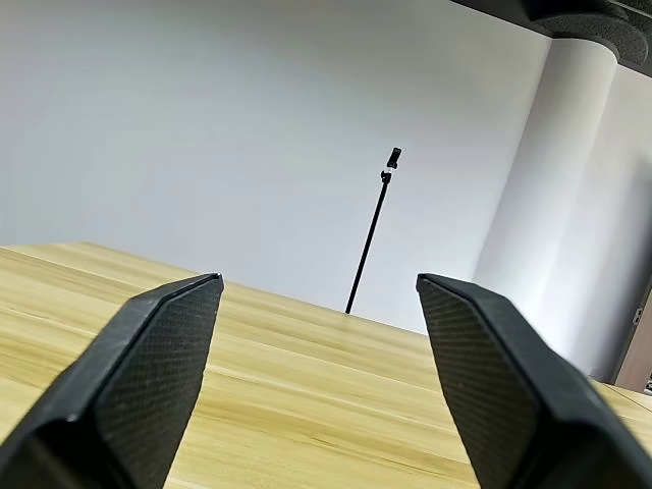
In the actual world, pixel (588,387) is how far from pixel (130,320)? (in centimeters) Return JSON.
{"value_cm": 8.7}
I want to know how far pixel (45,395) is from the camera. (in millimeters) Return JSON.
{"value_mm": 51}
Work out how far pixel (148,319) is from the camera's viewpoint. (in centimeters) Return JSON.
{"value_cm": 6.4}
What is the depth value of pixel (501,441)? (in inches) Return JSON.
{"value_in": 2.4}
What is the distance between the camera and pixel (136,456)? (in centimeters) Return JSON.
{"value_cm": 6.1}
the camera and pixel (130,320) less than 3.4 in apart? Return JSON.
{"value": true}
